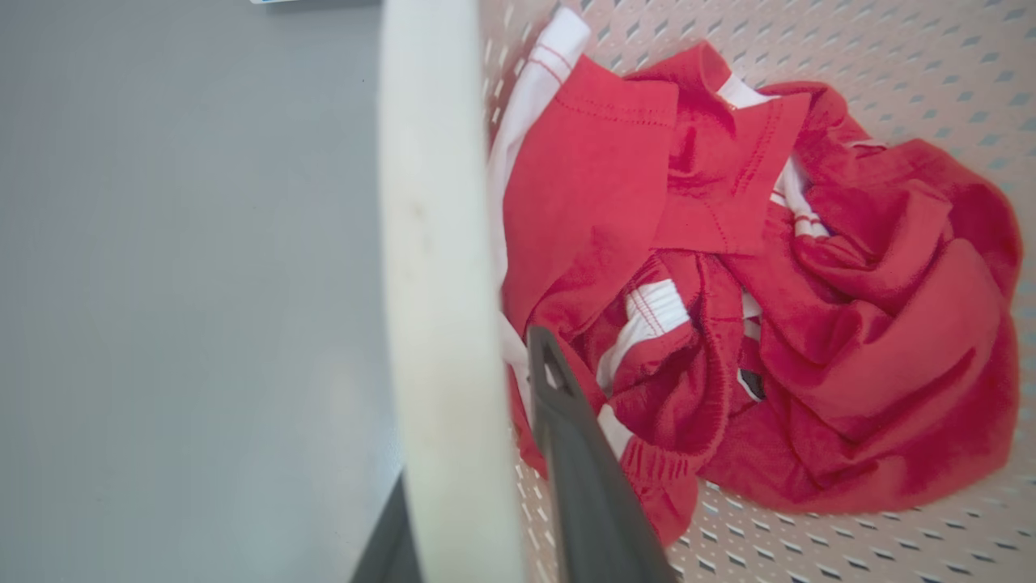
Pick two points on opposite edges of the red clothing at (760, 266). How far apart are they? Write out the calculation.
Physical size ≈ 18.3 cm
Endpoints: (737, 86), (791, 508)
Apparent size = √((791 − 737)² + (508 − 86)²) = 425 px
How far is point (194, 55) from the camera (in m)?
0.163
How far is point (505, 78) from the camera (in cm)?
12.7
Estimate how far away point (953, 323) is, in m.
0.151
